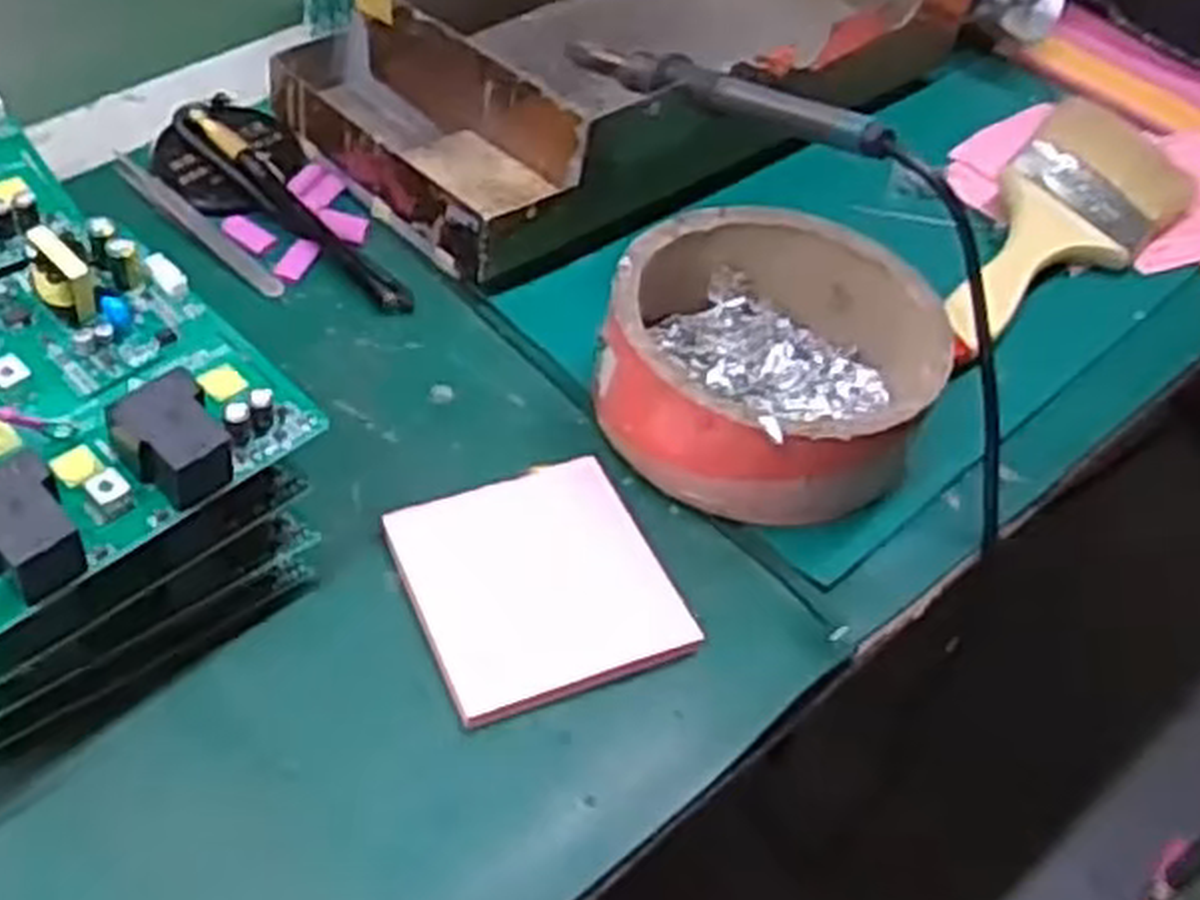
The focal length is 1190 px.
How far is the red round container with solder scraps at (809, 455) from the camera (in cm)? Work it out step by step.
Opposite edges: (594, 369), (953, 369)
True size ≈ 13.7 cm
Size in pixels = 953 - 594 = 359 px
Distance = focal length · true size / size in pixels = 1190 · 13.7 / 359 = 45.4 cm
